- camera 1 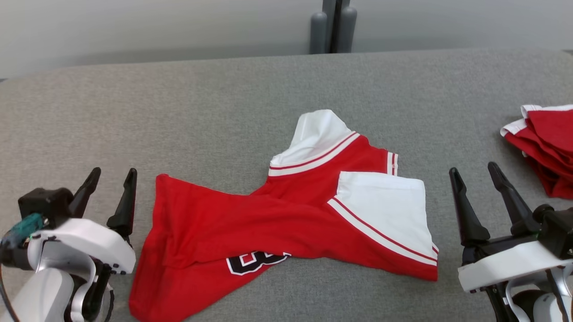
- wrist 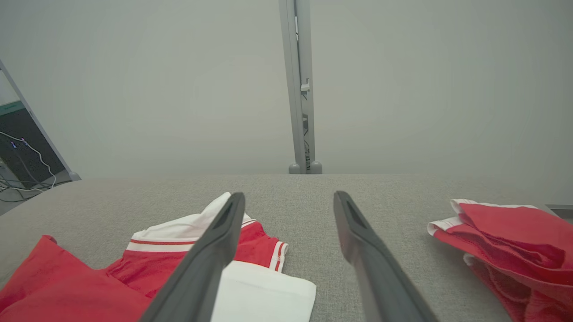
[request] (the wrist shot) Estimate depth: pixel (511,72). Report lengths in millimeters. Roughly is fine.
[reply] 516
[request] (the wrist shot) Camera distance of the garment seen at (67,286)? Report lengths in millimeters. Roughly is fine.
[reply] 222
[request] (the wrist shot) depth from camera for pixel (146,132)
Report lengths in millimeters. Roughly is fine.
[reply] 772
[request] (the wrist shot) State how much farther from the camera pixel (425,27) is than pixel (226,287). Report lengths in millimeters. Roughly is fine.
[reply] 284
